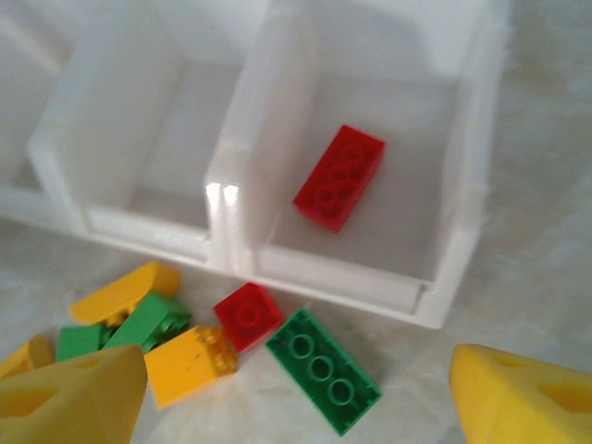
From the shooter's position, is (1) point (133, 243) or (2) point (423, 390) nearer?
(2) point (423, 390)

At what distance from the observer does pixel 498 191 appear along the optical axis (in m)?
0.234

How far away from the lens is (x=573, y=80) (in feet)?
0.811

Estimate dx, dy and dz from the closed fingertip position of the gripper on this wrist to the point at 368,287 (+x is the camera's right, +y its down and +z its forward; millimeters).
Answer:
(37, -3, 98)

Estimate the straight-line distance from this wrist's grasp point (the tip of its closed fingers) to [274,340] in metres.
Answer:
0.123

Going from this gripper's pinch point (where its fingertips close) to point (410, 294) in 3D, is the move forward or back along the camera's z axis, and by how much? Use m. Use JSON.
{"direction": "forward", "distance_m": 0.092}

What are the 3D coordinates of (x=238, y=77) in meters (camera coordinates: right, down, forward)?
(-0.047, -0.121, 0.295)

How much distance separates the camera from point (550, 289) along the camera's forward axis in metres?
0.212

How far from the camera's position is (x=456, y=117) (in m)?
0.231

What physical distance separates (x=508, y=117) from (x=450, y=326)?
148 millimetres

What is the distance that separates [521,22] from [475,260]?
187 mm

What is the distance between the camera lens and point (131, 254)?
0.270 meters

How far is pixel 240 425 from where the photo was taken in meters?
0.221

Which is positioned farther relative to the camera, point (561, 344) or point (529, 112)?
point (529, 112)

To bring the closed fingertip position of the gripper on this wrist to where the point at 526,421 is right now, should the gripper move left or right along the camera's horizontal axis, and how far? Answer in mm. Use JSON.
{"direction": "right", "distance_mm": 41}

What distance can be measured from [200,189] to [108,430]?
210mm

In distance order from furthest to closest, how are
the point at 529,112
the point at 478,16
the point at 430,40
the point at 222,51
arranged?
the point at 222,51 > the point at 529,112 > the point at 430,40 > the point at 478,16

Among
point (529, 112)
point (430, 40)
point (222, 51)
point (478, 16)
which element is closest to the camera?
point (478, 16)

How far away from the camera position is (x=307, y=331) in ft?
0.692

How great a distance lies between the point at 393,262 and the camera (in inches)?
9.07

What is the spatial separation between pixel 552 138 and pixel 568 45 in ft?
0.248

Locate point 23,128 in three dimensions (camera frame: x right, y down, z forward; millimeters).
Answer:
(-234, -84, 309)

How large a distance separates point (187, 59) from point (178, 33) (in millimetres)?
28

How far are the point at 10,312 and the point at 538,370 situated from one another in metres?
0.337

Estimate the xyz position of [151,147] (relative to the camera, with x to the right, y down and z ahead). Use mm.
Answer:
(-116, -63, 290)

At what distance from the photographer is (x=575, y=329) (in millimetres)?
203

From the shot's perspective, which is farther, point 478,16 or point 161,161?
point 161,161
